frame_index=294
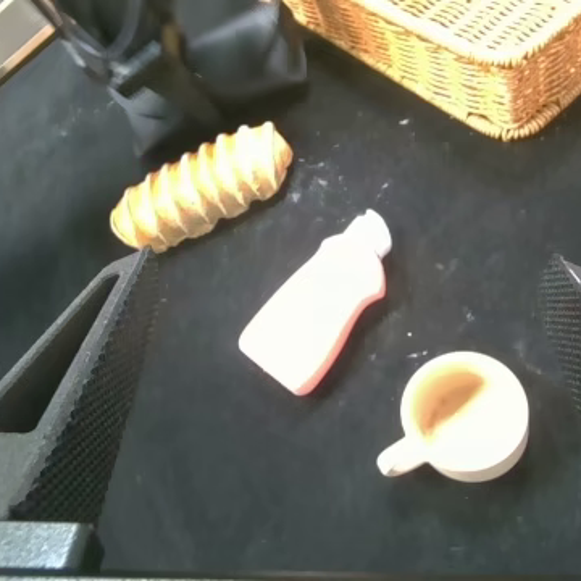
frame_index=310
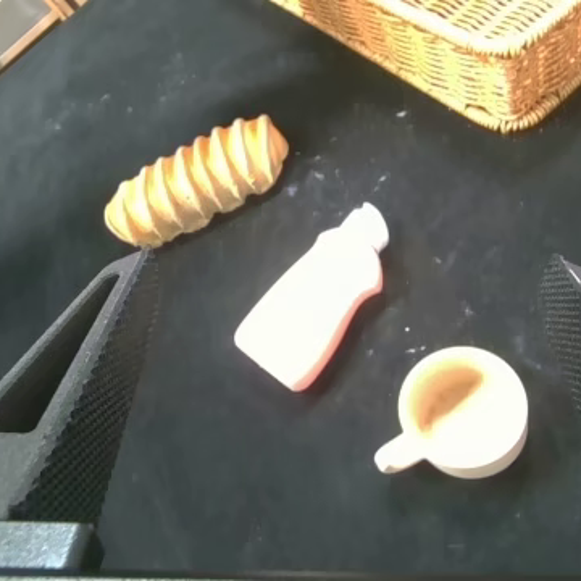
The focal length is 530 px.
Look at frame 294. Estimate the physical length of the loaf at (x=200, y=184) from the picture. Somewhere around 144mm.
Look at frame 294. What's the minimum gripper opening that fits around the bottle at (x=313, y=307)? My estimate is 48mm.
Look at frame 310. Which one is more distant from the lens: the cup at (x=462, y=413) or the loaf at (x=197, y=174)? The loaf.
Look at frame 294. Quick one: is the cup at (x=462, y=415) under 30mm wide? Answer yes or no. No.
